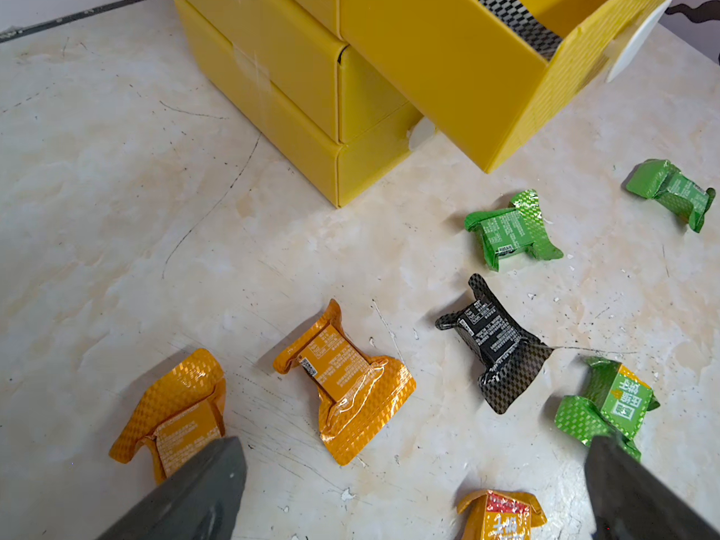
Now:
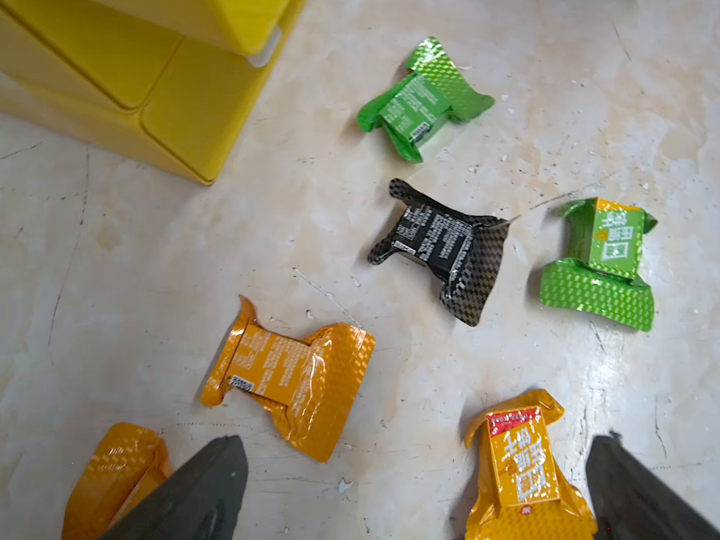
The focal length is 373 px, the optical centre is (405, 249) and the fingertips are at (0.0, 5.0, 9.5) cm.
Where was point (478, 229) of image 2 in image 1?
[524, 341]
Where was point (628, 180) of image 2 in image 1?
[644, 363]
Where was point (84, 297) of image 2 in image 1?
[209, 240]
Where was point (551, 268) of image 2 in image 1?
[569, 400]
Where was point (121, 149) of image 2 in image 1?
[291, 154]
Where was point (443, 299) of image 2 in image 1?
[479, 382]
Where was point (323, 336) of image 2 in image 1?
[380, 362]
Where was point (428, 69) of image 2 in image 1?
[523, 209]
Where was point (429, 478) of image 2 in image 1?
[417, 525]
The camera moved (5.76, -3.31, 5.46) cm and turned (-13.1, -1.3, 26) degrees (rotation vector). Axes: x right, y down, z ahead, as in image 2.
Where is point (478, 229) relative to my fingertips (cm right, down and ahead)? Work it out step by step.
Match in image 1: (524, 341)
Lens distortion: small
Corrected for the turn = (524, 341) rotated by (13.1, 1.3, -26) degrees = (541, 195)
Disparity in x = 541 - 478 = 63 px
Pixels from centre = 541 - 405 = 136 px
Depth = (focal length * move right - pixels from centre * move ahead) / disparity = (373 * 5.76 - 136 * 5.46) / 63 = (2148.48 - 742.56) / 63 = 1405.92 / 63 = 22.3 cm
Right of the camera = (x - centre x) * depth / focal length = (478 - 405) * 22.3 / 373 = 4.4 cm
Down from the camera = (y - centre y) * depth / focal length = (229 - 249) * 22.3 / 373 = -1.2 cm
From the fingertips = (right, down, depth) - fingertips = (4.4, -1.2, 22.3) - (0.0, 5.0, 9.5) = (4.4, -6.2, 12.8) cm
Between the fingers? no
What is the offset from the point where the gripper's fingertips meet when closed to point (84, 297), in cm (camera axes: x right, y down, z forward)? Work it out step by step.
Match in image 1: (209, 240)
Lens distortion: small
Corrected for the turn = (209, 240) rotated by (13.1, 1.3, -26) degrees = (215, 242)
Disparity in x = 215 - 84 = 131 px
Pixels from centre = 215 - 405 = -190 px
Depth = (focal length * move right - pixels from centre * move ahead) / disparity = (373 * 5.76 - (-190) * 5.46) / 131 = (2148.48 - (-1037.4)) / 131 = 3185.88 / 131 = 24.3 cm
Right of the camera ~ -21.1 cm
Down from the camera ~ 3.0 cm
From the fingertips = (right, down, depth) - fingertips = (-21.1, 3.0, 24.3) - (0.0, 5.0, 9.5) = (-21.1, -2.0, 14.8) cm
Between the fingers? no
